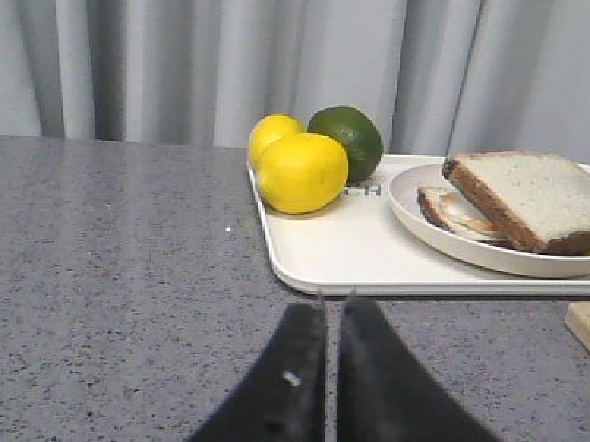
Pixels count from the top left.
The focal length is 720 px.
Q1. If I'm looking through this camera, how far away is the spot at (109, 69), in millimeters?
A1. 718 mm

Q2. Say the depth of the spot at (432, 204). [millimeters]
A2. 581 mm

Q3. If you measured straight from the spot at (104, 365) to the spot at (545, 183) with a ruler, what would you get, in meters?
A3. 0.357 m

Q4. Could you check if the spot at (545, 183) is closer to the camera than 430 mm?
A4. No

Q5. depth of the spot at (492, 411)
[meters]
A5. 0.370 m

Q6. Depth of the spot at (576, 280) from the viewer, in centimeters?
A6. 51.3 cm

